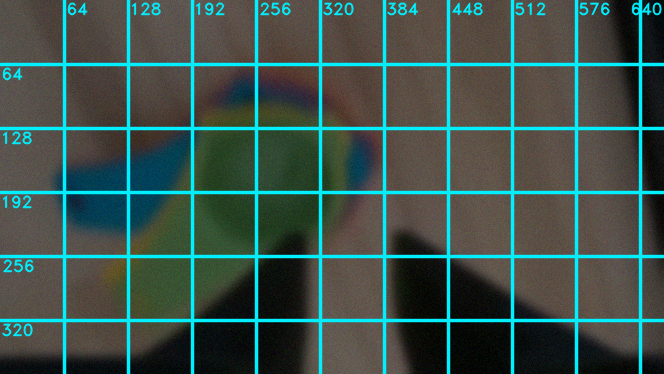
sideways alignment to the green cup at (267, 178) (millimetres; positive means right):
-27
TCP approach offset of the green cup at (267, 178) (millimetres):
97
